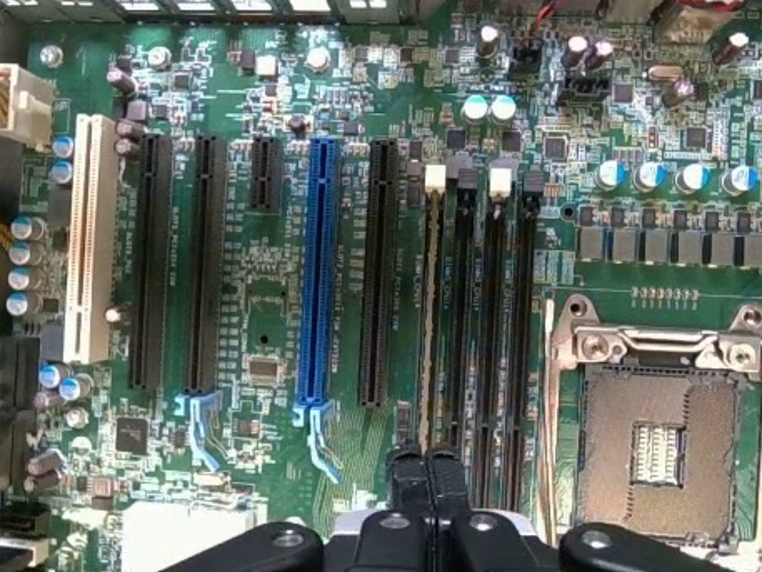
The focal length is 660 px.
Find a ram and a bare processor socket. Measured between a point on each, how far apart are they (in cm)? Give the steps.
Ram: pixel (431, 309), depth ≈ 22.3 cm
Bare processor socket: pixel (656, 452), depth ≈ 21.6 cm
Difference in the image plane ≈ 8.8 cm
Depth difference = 22.3 − 21.6 = 0.7 cm
Total distance = √(difference in the image plane² + depth difference²) = √(8.8² + 0.7²) = 8.8 cm
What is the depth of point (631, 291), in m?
0.218
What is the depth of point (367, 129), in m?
0.229
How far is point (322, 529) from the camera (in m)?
0.229
